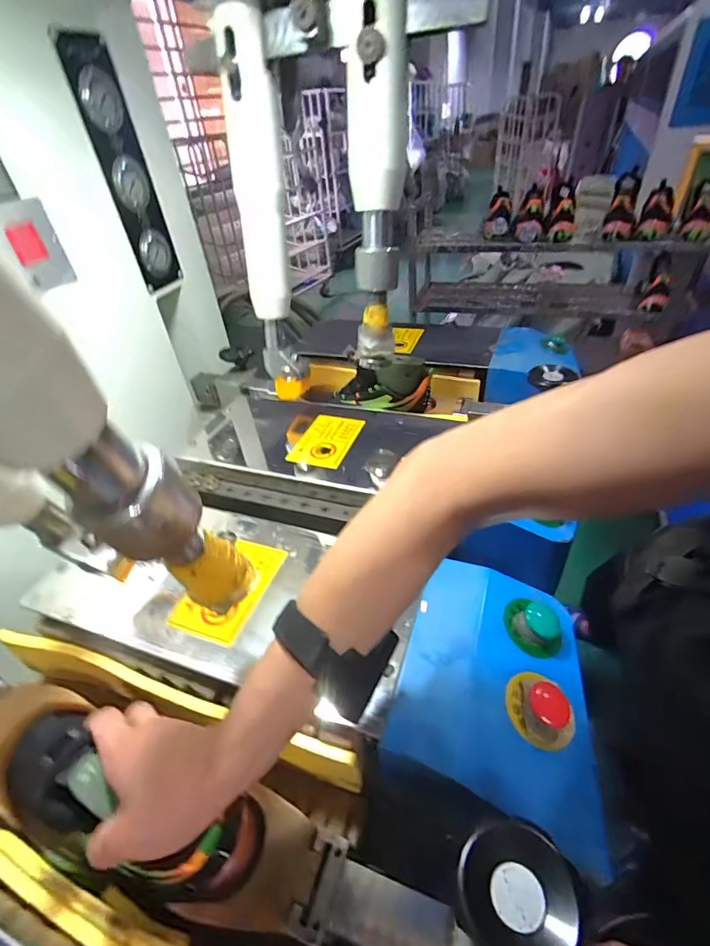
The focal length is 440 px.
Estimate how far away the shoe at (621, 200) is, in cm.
143.6
